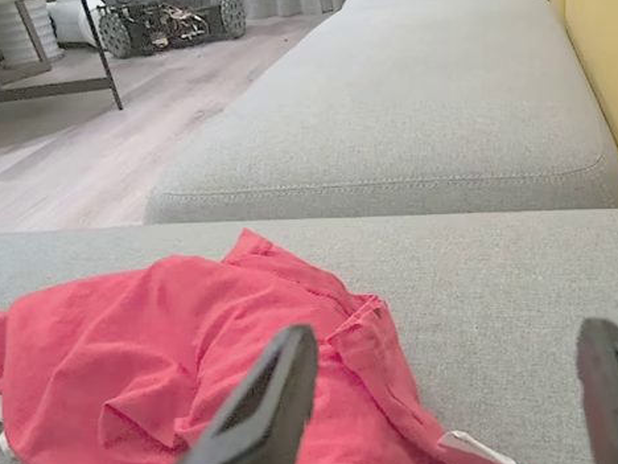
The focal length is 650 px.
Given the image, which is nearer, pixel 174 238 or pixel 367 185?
pixel 174 238

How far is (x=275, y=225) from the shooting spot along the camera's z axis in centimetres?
57.2

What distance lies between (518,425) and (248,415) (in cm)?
22.9

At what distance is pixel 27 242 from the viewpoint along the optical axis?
0.625m

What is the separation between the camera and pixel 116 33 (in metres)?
3.440

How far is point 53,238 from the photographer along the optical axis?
2.032 feet

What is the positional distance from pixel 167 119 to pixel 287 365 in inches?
91.56

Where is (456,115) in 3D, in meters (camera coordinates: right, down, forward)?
(0.173, -0.138, 0.764)

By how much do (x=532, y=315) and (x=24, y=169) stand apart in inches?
77.54

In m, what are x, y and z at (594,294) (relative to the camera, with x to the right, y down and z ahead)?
(0.168, 0.036, 0.361)

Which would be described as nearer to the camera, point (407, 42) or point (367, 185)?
point (367, 185)

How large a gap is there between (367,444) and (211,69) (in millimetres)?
2852

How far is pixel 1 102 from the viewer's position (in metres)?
2.684

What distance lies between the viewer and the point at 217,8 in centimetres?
347.1

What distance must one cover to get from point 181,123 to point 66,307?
1.971 meters

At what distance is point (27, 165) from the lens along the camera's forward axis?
2098mm

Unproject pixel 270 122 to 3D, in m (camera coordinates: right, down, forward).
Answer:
(-0.044, -0.134, 0.842)

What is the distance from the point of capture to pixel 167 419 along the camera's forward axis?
0.286 meters

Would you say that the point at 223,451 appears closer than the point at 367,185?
Yes

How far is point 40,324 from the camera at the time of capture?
34.1 cm

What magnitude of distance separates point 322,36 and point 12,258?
2.866 feet

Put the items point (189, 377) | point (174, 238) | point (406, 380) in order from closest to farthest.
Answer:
point (406, 380), point (189, 377), point (174, 238)

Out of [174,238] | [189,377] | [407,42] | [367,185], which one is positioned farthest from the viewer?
[407,42]
